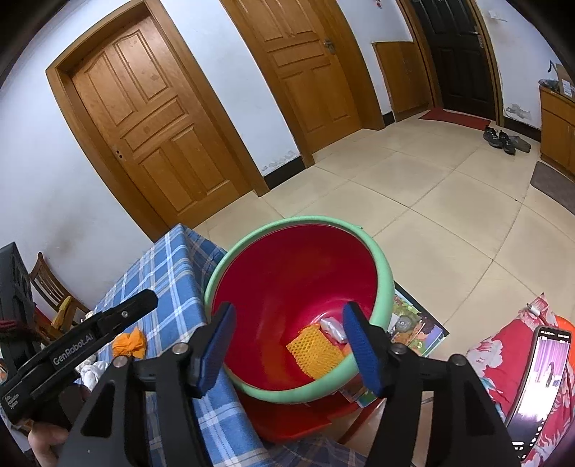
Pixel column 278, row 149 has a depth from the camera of 1539 millimetres.
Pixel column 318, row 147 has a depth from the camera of 1866 millimetres.
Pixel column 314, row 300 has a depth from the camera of 440 millimetres.
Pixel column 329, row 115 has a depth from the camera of 1741 millimetres.
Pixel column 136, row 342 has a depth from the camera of 226 millimetres.
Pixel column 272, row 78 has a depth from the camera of 1220 millimetres.
